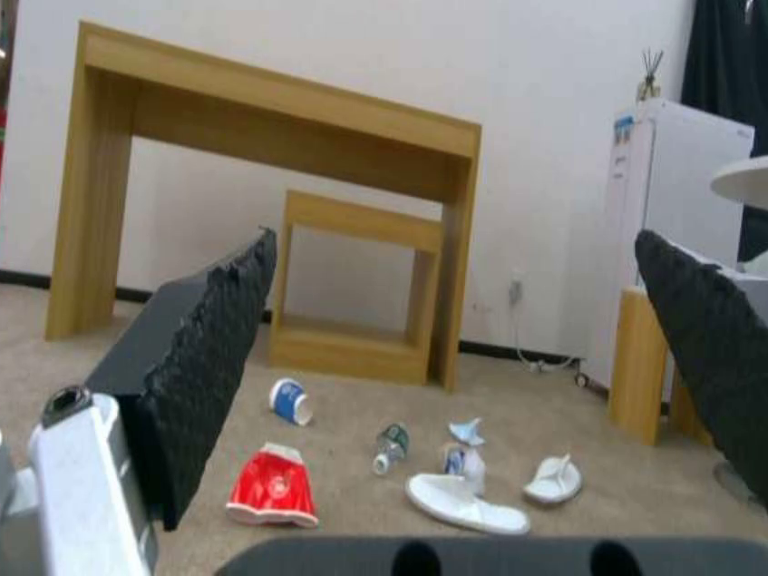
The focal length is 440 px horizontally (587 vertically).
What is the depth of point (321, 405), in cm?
136.0
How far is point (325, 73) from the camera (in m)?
2.23
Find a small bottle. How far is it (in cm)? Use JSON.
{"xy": [393, 443], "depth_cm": 111.5}
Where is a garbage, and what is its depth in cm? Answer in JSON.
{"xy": [272, 493], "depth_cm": 82.7}
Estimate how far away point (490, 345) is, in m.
2.45
